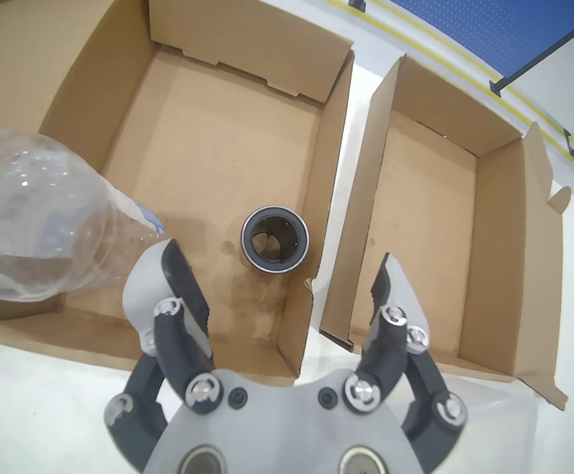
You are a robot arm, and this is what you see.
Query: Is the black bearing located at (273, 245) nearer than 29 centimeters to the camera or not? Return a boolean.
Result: True
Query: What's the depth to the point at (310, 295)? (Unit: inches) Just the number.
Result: 6.6
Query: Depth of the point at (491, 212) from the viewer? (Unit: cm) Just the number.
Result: 28.0
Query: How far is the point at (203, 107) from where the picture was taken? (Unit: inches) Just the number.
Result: 8.9
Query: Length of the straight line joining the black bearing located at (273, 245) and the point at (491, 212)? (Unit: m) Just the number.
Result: 0.305
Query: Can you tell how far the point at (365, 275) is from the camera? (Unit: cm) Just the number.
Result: 24.9
